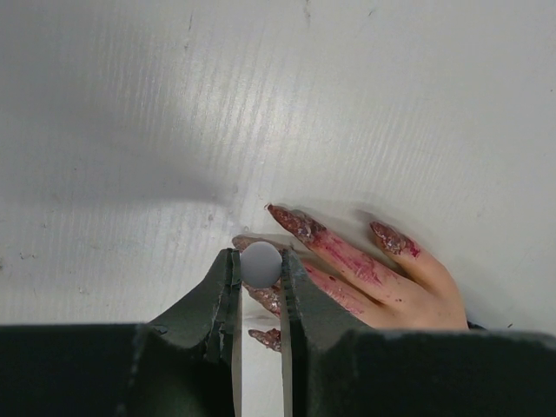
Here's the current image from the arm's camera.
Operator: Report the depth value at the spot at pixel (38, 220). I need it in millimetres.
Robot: 151
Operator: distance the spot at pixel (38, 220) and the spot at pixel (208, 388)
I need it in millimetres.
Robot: 132
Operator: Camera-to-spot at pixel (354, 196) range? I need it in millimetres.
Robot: 207
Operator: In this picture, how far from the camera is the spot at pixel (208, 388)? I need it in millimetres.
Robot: 56
